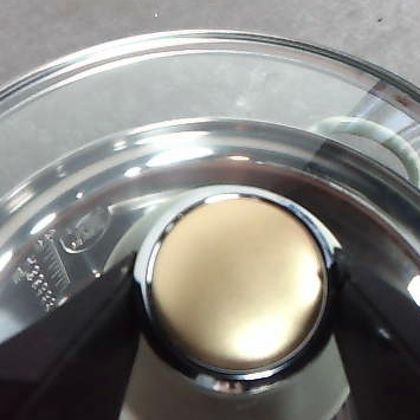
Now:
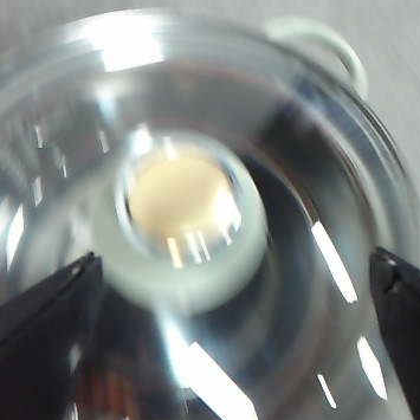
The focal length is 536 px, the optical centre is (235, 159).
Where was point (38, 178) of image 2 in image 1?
[68, 290]
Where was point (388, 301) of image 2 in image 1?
on the gripper
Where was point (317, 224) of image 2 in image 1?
hidden
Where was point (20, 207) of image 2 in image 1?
hidden
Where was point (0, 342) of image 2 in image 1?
on the gripper
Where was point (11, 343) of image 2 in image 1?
on the gripper
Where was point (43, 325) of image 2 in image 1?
on the gripper
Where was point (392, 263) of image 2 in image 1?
on the gripper
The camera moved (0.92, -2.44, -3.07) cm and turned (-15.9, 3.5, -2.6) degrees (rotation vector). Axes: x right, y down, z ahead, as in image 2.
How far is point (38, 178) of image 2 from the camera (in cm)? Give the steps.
Match in image 1: (68, 290)
Lens distortion: small
Corrected for the turn = (68, 290) rotated by (15.9, -3.5, 2.6) degrees = (34, 132)
Parallax in y = 132 - 178 = -46 px
Pixels from centre = 132 - 159 = -27 px
Depth = (focal length * move down - pixels from centre * move ahead) / parallax = (536 * (-2.44) - (-27) * (-3.07)) / (-46) = (-1307.84 - 82.89) / (-46) = -1390.73 / (-46) = 30.2 cm
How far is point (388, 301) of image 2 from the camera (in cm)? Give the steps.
Match in image 1: it moves with the camera, so can't triangulate
Depth ~ 12.0 cm
